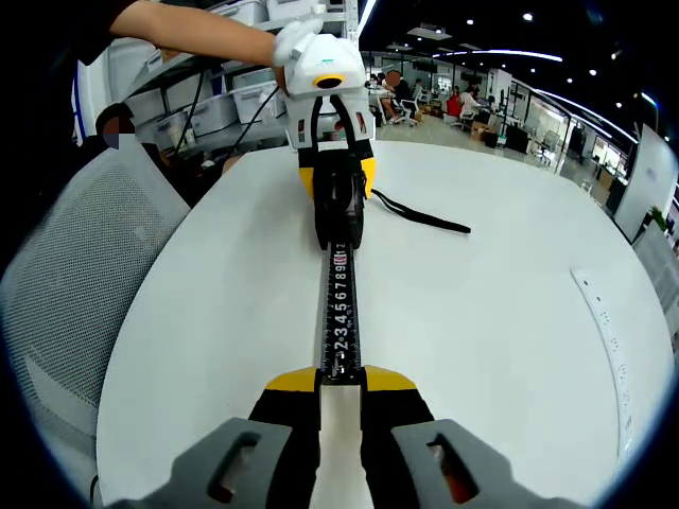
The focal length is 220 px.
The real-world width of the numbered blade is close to 2.1 centimetres.
